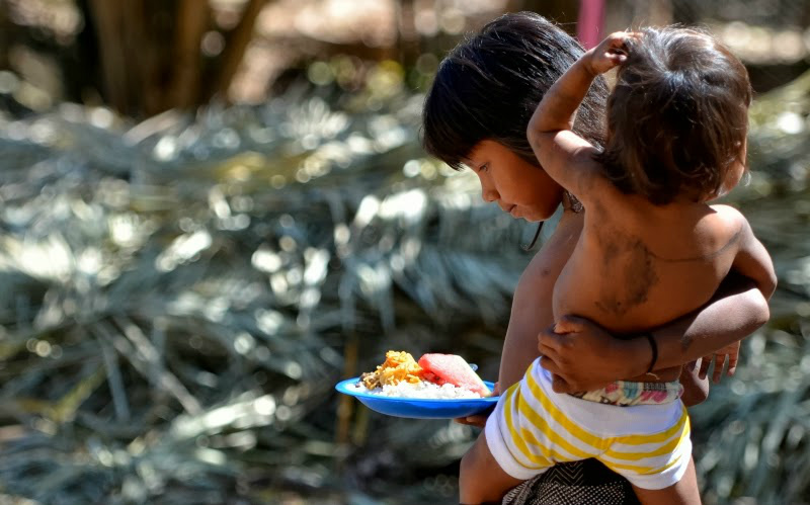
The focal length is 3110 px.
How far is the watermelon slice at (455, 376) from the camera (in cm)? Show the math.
Endpoints: (418, 362), (485, 384)
Real span: about 7.8 cm
Span in pixels = sqrt((485 - 418)^2 + (384 - 362)^2) = 71 px
Depth = focal length * real span / span in pixels = 3110 * 7.8 / 71 = 341.7 cm
